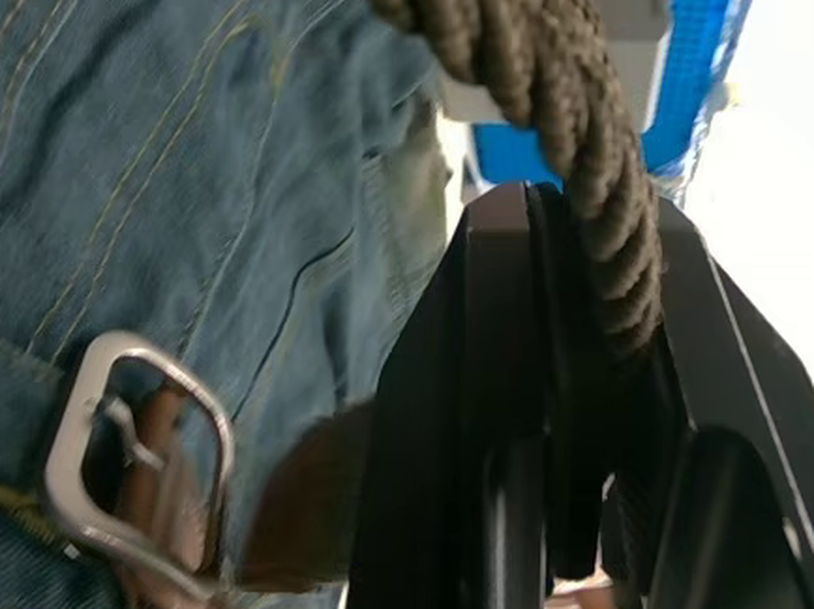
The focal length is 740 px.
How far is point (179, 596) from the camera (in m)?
0.133
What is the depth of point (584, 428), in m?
0.062
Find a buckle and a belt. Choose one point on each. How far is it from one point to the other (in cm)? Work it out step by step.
Buckle: at (85, 521), depth ≈ 11.2 cm
Belt: at (160, 540), depth ≈ 13.1 cm
Difference across the image ≈ 1.2 cm
Depth difference = 13.1 - 11.2 = 1.9 cm
Total distance = √(difference across the image² + depth difference²) = √(1.2² + 1.9²) = 2.2 cm
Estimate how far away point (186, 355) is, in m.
0.163
